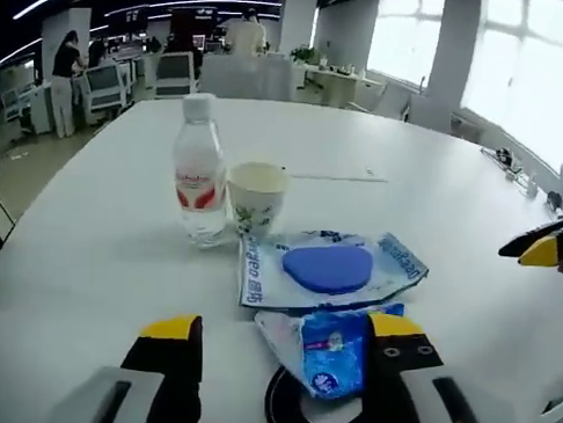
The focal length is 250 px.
Euclidean the spot at (182, 248)–the spot at (312, 210) (cm): 20.3
Euclidean the spot at (205, 349)–the spot at (125, 301) (cm): 10.3
Euclidean the spot at (301, 275)–the spot at (156, 305) (cm): 15.9
front-most of the spot at (182, 248), the spot at (312, 210): spot at (182, 248)
the spot at (156, 305) range from camera (cm): 21.7
nearer item, the spot at (205, 349) vs the spot at (301, 275): spot at (205, 349)
measured depth of the spot at (125, 301) (cm): 21.0
